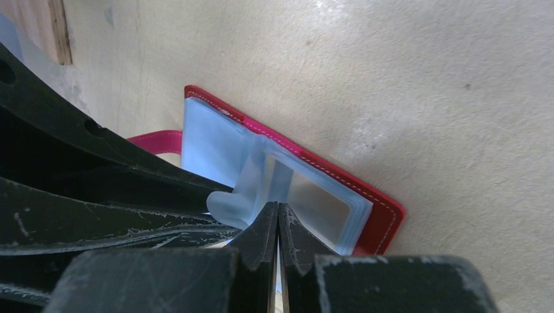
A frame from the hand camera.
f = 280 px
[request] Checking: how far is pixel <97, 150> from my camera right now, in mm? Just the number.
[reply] 108
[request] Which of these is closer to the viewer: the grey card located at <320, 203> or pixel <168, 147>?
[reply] grey card located at <320, 203>
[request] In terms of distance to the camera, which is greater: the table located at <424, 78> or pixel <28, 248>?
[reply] table located at <424, 78>
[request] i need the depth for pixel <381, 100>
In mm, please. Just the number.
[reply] 118
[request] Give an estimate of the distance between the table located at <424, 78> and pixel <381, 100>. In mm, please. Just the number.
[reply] 18
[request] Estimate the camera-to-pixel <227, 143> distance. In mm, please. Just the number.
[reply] 178
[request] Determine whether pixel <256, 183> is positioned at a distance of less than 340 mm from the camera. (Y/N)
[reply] Y.
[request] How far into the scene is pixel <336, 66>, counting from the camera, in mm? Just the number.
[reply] 126
